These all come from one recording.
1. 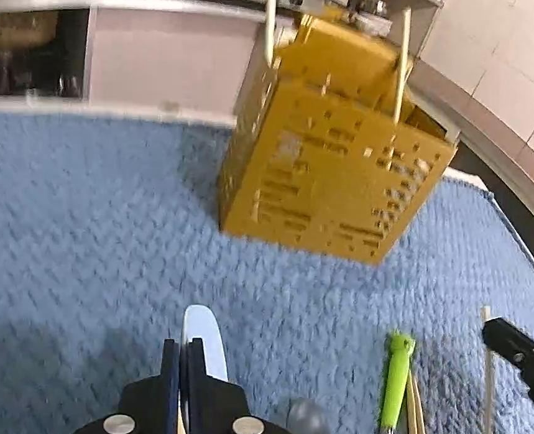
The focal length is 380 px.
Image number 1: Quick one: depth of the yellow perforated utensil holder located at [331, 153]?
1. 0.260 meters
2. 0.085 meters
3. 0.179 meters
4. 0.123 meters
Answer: 1. 0.260 meters
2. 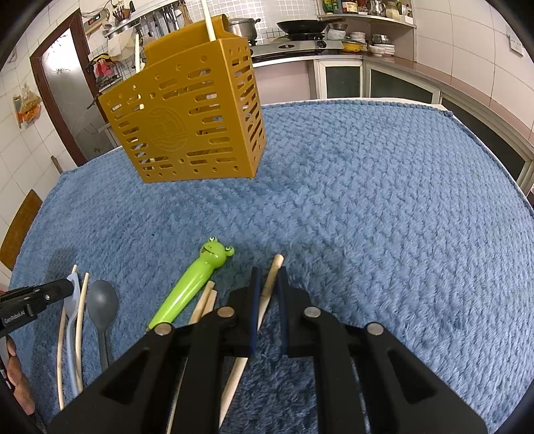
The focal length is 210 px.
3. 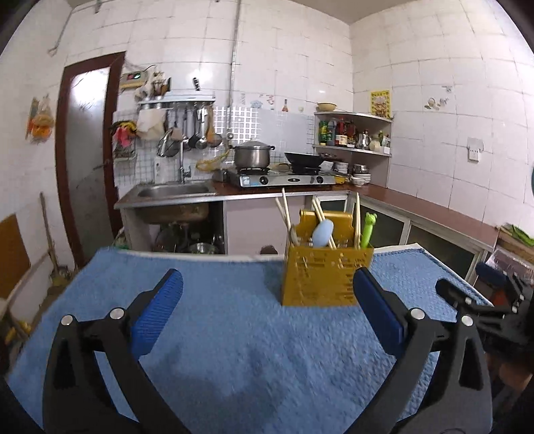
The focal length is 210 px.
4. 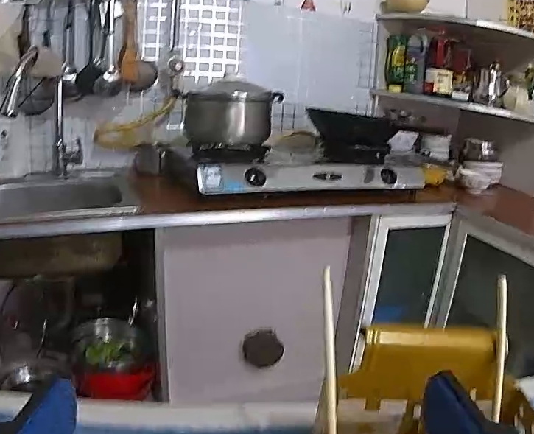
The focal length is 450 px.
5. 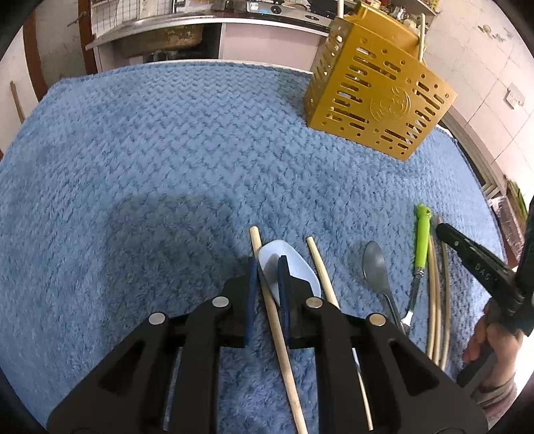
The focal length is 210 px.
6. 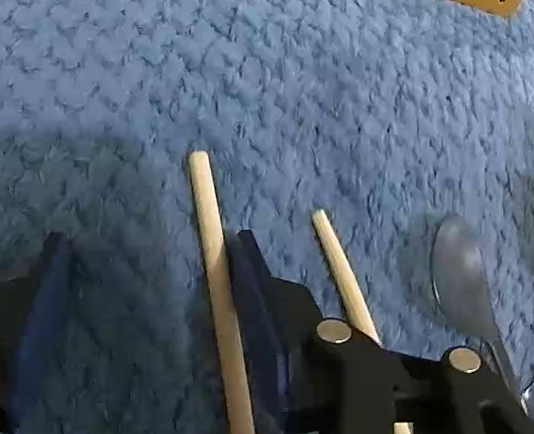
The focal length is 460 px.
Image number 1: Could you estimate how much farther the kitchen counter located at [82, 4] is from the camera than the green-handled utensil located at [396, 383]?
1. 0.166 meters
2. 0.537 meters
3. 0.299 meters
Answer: 2. 0.537 meters
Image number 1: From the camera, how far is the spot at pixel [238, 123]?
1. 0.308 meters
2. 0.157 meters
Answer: 1. 0.308 meters
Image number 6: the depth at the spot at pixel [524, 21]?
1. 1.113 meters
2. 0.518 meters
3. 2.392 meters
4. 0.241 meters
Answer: 4. 0.241 meters
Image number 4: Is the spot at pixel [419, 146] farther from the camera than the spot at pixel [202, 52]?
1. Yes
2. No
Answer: 1. Yes
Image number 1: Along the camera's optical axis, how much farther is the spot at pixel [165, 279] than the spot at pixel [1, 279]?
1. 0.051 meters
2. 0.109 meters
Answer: 1. 0.051 meters
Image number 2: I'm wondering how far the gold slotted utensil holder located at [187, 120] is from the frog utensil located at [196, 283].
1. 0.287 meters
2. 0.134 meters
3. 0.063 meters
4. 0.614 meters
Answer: 2. 0.134 meters
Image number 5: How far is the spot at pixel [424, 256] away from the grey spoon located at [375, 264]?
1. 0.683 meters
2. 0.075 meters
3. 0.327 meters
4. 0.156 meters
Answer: 2. 0.075 meters
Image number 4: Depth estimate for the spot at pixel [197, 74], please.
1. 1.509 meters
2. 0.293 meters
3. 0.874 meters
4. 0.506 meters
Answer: 1. 1.509 meters
